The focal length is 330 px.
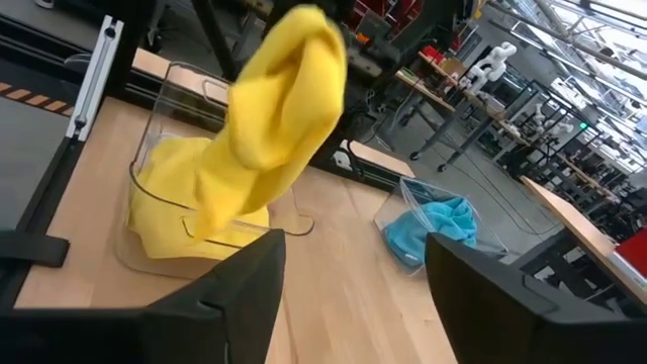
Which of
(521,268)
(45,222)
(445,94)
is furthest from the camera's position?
(445,94)

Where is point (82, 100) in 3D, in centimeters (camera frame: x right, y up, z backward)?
(-27.6, 9.3, -36.8)

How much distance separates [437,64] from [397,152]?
127.1 cm

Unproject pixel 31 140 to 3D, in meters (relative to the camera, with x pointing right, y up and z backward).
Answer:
(-0.301, 0.044, -0.332)

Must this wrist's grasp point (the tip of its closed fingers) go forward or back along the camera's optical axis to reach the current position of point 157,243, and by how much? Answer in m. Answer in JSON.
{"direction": "forward", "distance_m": 0.170}

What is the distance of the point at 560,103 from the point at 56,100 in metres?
5.569

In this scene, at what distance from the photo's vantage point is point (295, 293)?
0.384 meters

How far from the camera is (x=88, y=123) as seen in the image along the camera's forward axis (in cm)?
37.1

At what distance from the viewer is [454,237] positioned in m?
0.567

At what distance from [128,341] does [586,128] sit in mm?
5664

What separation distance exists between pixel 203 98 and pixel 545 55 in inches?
210.51

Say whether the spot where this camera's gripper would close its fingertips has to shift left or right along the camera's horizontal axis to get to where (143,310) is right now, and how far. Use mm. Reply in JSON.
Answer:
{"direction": "left", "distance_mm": 31}

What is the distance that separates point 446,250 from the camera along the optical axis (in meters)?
0.089

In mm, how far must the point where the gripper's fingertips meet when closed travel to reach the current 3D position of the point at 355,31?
263

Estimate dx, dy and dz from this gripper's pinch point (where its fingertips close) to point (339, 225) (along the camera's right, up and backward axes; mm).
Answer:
(11, -52, -428)

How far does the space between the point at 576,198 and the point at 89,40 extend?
5376 millimetres

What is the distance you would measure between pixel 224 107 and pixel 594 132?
5.409 metres

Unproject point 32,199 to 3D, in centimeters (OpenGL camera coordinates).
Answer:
(-26.2, -1.5, -29.1)

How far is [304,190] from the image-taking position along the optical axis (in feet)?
1.820

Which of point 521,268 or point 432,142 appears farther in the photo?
point 432,142

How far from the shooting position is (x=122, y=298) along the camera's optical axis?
27.4 cm

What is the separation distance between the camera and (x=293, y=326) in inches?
13.78

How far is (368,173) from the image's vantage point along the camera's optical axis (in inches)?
27.85

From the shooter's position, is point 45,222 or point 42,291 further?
point 45,222

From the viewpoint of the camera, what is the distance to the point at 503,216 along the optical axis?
387.6 cm

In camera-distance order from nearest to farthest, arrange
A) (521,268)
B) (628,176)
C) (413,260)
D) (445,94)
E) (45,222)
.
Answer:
(45,222)
(413,260)
(521,268)
(445,94)
(628,176)

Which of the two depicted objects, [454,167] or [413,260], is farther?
[454,167]
